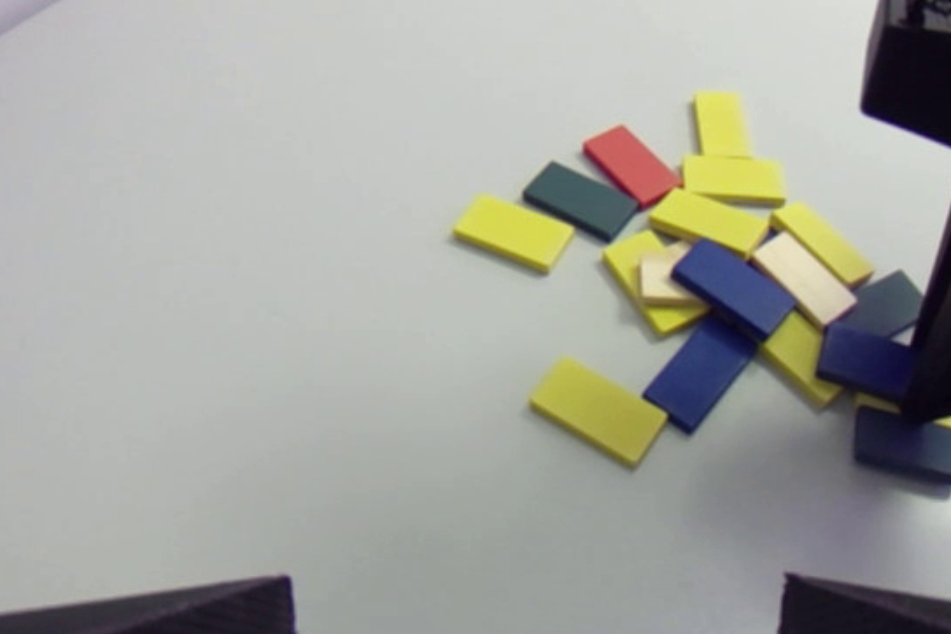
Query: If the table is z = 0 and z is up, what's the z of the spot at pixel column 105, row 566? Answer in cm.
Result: 0.0 cm.
